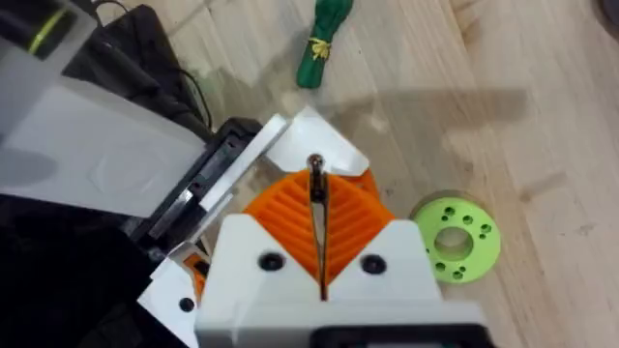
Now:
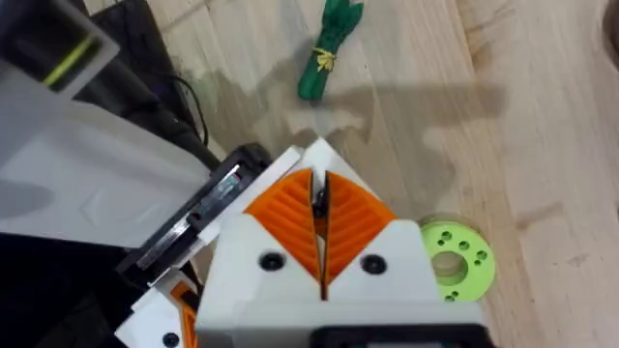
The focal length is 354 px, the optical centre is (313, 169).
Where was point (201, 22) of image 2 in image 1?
[203, 23]
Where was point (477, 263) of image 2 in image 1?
[482, 237]
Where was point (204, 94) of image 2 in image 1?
[210, 90]
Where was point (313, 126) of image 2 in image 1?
hidden
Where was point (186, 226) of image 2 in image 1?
[189, 196]
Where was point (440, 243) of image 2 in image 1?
[444, 218]
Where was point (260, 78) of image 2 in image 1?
[261, 72]
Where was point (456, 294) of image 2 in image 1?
[463, 269]
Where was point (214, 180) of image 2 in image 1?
[209, 151]
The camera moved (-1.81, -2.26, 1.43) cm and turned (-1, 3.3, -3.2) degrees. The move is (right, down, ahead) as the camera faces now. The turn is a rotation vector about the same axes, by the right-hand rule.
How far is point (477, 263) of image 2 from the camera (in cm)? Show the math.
Same point in image 1: (482, 237)
Lens distortion: small
With the camera's turn undone = (482, 237) rotated by (1, -3.3, 3.2) degrees = (453, 238)
Shift in y = 238 - 263 = -25 px
Pixels from centre = 238 - 169 = 69 px
Depth = (focal length × move down - pixels from centre × move ahead) / shift = (354 × (-2.26) - 69 × 1.43) / (-25) = (-800.04 - 98.67) / (-25) = -898.71 / (-25) = 35.9 cm
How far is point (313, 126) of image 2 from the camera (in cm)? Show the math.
Same point in image 1: hidden, so can't triangulate
Depth by eye ≈ 36.9 cm
